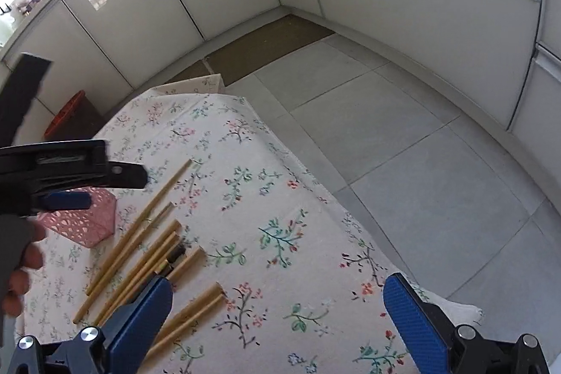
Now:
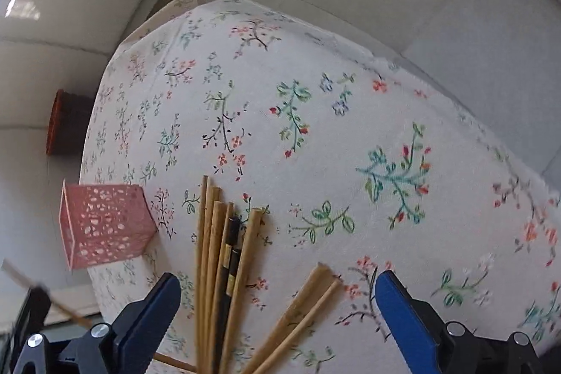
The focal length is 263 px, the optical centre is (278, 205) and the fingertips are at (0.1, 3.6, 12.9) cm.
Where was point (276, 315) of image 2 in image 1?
[173, 312]
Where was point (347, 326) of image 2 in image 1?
[219, 331]
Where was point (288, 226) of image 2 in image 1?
[205, 252]
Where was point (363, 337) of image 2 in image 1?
[229, 342]
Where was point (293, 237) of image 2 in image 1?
[206, 260]
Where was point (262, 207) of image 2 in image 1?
[194, 237]
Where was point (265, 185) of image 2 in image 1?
[202, 224]
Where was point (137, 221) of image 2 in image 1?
[102, 220]
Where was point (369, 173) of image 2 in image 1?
[265, 232]
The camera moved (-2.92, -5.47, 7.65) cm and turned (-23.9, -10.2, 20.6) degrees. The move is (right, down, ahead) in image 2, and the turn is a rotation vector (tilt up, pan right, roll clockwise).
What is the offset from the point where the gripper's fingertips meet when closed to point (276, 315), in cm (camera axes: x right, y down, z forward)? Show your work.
In image 1: (173, 312)
Lens distortion: too large to triangulate
Depth by eye ≈ 17.4 cm
Right of the camera ≈ -0.1 cm
Down from the camera ≈ 7.8 cm
Offset = (right, down, depth) − fingertips = (-0.1, 7.8, 17.4) − (0.1, 3.6, 12.9) = (-0.2, 4.2, 4.5) cm
Between the fingers? no
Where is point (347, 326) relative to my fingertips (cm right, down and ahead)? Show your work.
In image 1: (219, 331)
Lens distortion: significant, but it mostly cancels in the depth
With the camera's turn undone = (219, 331) rotated by (23.9, 10.2, -20.6) degrees = (294, 217)
Shift in y = 217 − 326 = -109 px
Pixels from centre = 217 − 205 = 12 px
Depth = (focal length × move down − pixels from centre × move ahead) / shift = (263 × (-5.47) − 12 × 7.65) / (-109) = (-1438.61 − 91.8) / (-109) = -1530.41 / (-109) = 14.0 cm
Right of the camera ≈ 4.1 cm
Down from the camera ≈ 7.2 cm
Offset = (right, down, depth) − fingertips = (4.1, 7.2, 14.0) − (0.1, 3.6, 12.9) = (4.0, 3.6, 1.1) cm
Between the fingers? no
